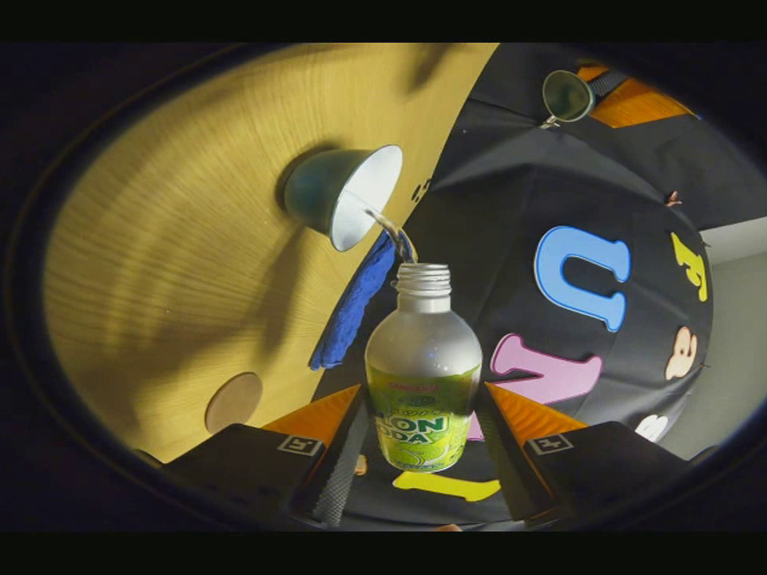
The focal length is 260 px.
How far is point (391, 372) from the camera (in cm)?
11.6
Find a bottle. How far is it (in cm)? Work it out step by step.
Location: (423, 352)
Endpoints: (366, 367), (480, 367)
Size in the image = 480 - 366 = 114 px
Physical size ~ 5.5 cm
Depth = focal length * physical size / size in the image = 260 * 5.5 / 114 = 12.5 cm
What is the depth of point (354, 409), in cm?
11.7
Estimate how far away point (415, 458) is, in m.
0.130
